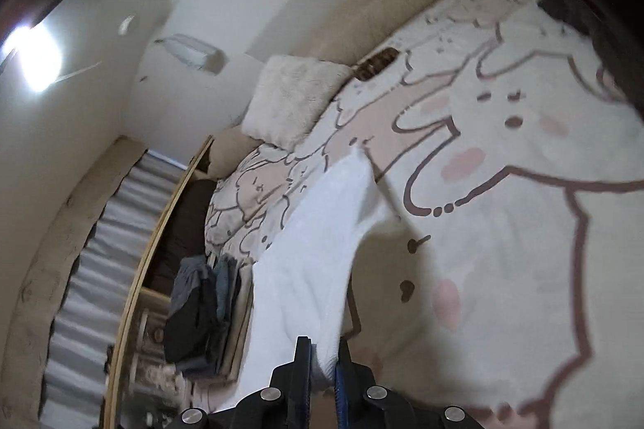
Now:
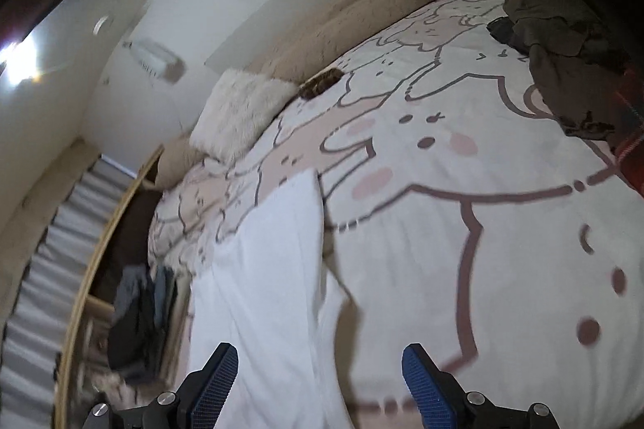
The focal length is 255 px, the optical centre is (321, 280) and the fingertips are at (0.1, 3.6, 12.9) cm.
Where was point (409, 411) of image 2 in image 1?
[525, 417]
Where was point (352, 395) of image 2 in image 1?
[460, 400]
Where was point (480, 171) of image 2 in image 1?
[576, 155]
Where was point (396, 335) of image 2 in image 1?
[511, 334]
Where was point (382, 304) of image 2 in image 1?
[494, 299]
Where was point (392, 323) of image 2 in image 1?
[505, 320]
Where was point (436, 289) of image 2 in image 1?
[550, 283]
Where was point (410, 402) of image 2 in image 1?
[526, 408]
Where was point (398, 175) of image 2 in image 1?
[491, 156]
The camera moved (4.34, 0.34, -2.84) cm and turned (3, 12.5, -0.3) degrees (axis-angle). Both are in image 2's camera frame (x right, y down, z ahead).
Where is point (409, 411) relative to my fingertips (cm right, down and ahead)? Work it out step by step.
Same point in image 1: (525, 417)
Lens distortion: too large to triangulate
Estimated depth ≈ 16.3 cm
Right of the camera ≈ 6.5 cm
Down from the camera ≈ 9.8 cm
Offset = (right, down, depth) - fingertips = (6.5, 9.8, 16.3) - (0.1, 3.6, 12.9) = (6.4, 6.2, 3.4) cm
Would closing now pinch that exact spot? no
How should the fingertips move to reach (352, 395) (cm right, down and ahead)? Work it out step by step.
Same point in image 1: (460, 400)
Lens distortion: too large to triangulate
Estimated depth ≈ 20.2 cm
Right of the camera ≈ 2.7 cm
Down from the camera ≈ 9.9 cm
Offset = (right, down, depth) - fingertips = (2.7, 9.9, 20.2) - (0.1, 3.6, 12.9) = (2.6, 6.3, 7.3) cm
Would closing now pinch that exact spot? no
